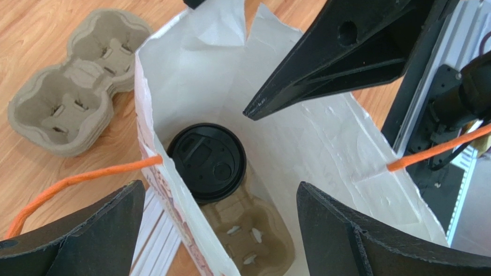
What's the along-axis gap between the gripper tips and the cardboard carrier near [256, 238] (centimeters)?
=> 9.2 cm
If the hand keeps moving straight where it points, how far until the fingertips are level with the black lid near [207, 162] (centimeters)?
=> 11.9 cm
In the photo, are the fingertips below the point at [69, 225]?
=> no
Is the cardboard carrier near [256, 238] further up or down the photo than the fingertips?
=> down
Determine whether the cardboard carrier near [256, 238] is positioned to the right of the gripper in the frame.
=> yes
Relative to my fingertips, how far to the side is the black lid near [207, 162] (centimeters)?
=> left by 1.6 cm
